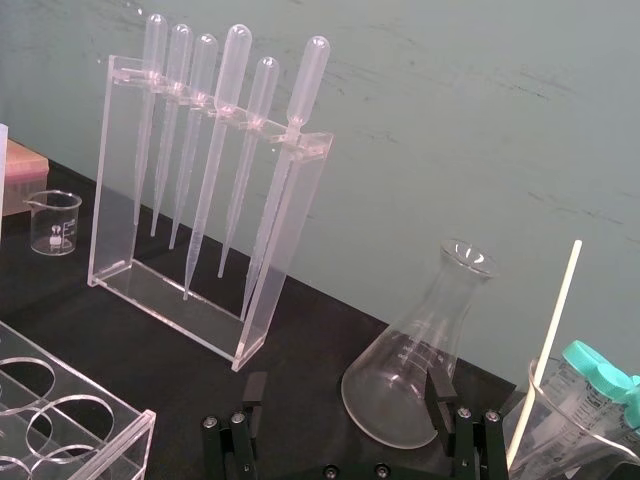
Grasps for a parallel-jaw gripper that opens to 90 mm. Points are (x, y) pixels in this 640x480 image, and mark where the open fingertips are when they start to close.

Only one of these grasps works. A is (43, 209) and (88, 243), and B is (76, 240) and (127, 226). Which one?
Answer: A

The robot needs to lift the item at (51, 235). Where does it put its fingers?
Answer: [[9, 227], [93, 229]]

